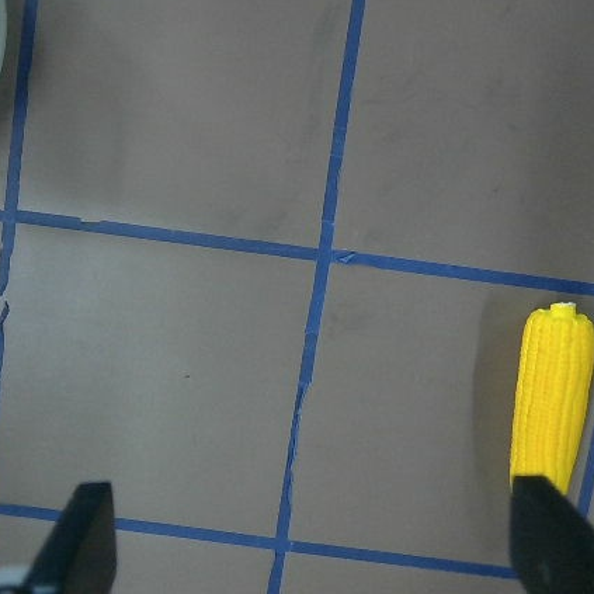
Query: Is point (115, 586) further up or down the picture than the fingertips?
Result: down
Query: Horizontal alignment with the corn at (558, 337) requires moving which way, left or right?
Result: right
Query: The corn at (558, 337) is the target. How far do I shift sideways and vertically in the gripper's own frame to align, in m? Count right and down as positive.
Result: [0.197, 0.029]
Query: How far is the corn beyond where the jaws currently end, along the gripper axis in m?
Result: 0.303
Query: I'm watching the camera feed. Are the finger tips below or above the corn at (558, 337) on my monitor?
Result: below
